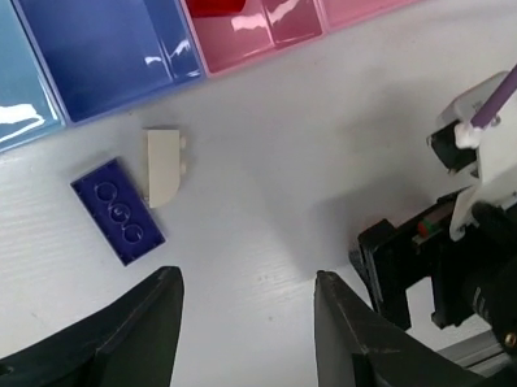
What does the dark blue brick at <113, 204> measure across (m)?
0.032
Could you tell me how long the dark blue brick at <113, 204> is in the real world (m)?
0.063
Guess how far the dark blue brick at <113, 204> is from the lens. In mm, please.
324
